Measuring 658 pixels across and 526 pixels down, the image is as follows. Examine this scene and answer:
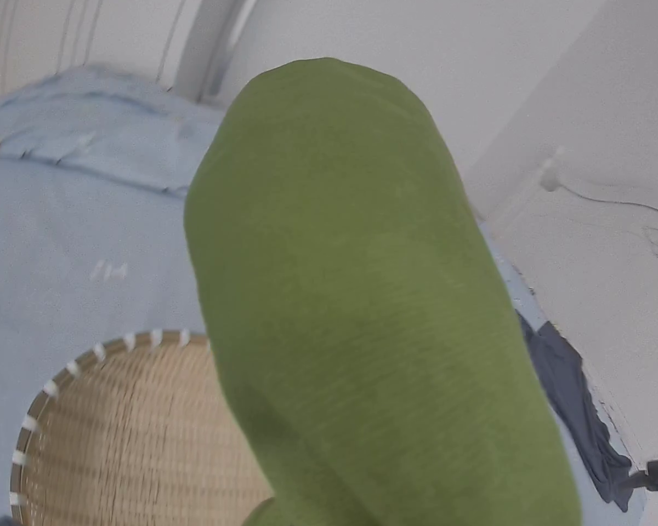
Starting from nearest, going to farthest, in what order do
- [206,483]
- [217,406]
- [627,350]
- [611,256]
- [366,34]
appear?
[206,483], [217,406], [627,350], [611,256], [366,34]

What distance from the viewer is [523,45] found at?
1157 mm

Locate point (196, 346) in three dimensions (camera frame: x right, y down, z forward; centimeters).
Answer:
(-14.0, 8.2, 28.3)

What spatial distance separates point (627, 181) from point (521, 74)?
960 mm

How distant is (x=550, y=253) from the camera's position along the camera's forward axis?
1012 mm

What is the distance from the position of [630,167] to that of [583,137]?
0.31m

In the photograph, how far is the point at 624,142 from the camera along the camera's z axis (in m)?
0.76

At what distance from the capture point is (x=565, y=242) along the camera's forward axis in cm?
94.9

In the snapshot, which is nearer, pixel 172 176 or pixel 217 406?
pixel 217 406

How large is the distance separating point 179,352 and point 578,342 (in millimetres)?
1262

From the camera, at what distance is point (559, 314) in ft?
3.01

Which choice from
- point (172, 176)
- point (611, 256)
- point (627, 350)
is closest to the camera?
point (172, 176)

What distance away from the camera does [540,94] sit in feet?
4.09

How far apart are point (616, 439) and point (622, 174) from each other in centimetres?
106.6

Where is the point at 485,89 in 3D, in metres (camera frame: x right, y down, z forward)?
(0.838, -1.039, 1.351)

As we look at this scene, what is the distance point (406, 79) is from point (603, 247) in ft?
4.08

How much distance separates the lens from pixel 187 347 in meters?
0.28

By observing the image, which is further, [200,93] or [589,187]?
[200,93]

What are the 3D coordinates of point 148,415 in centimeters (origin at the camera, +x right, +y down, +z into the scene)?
(-18.6, 14.2, 24.3)

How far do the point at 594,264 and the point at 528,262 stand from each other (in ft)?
1.04

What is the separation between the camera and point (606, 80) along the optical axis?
85.6 cm

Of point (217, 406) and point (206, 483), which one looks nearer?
point (206, 483)

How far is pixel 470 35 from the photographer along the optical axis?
115.8 centimetres
